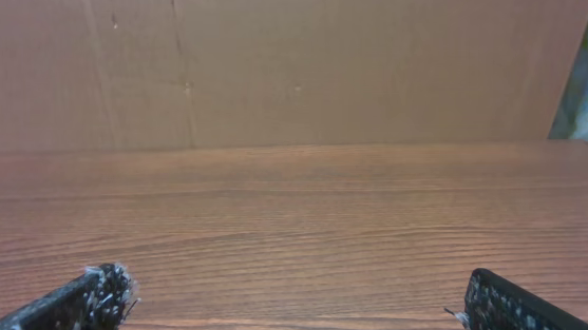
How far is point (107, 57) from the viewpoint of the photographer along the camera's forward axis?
57.7cm

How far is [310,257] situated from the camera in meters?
0.368

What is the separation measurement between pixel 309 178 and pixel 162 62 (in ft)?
1.052

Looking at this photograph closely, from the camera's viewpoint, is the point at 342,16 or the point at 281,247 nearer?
the point at 281,247

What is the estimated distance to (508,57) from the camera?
57.3 cm

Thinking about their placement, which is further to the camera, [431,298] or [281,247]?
[281,247]

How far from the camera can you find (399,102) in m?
0.609

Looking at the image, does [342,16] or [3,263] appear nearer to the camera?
[3,263]

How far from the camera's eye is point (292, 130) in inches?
24.84

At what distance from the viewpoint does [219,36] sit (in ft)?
1.843

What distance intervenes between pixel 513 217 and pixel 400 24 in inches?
13.36

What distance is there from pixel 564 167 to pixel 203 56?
619 millimetres

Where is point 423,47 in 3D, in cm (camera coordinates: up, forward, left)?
(19.8, 56.8, -21.9)

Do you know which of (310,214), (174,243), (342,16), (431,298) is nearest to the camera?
(431,298)

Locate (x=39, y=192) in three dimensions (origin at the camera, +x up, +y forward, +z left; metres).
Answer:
(-0.041, 0.514, 0.379)

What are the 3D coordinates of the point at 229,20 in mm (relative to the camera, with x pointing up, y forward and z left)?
(235, 551, 104)

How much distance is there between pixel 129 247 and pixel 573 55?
2.457 feet

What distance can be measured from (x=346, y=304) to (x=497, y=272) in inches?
6.33

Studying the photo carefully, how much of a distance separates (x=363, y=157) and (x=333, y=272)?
0.278 meters

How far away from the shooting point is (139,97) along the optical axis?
606 mm

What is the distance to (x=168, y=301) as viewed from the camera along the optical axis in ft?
1.056

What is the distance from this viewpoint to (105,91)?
0.601m

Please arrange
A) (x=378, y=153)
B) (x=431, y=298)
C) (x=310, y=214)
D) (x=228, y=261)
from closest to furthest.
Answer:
(x=431, y=298), (x=228, y=261), (x=310, y=214), (x=378, y=153)
